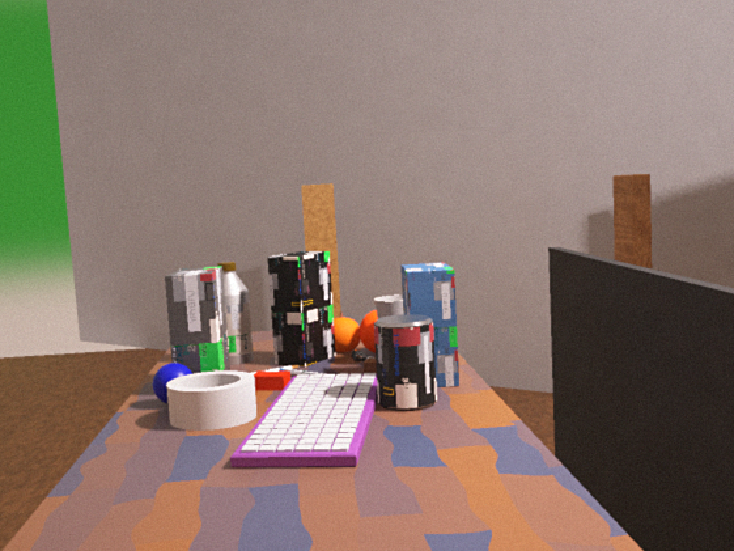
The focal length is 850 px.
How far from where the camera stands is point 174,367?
3.685ft

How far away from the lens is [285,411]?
101.1cm

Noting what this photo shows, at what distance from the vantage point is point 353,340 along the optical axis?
1416mm

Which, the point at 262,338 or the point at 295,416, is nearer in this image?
the point at 295,416

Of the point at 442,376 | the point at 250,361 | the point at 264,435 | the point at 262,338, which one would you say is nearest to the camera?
the point at 264,435

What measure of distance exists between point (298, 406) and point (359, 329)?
409 mm

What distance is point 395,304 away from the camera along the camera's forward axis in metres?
1.289

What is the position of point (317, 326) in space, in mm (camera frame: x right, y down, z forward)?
(-80, 83, 1363)

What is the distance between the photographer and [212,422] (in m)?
1.008

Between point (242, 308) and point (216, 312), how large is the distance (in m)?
0.195

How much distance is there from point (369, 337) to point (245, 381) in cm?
37.0

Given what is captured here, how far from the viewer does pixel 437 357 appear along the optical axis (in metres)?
1.158

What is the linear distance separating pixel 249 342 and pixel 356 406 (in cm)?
42.1

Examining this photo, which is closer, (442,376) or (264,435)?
(264,435)

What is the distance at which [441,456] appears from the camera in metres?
0.875

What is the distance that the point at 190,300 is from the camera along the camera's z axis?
46.22 inches

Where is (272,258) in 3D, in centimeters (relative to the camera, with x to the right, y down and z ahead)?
(-14.9, -2.7, 134.0)
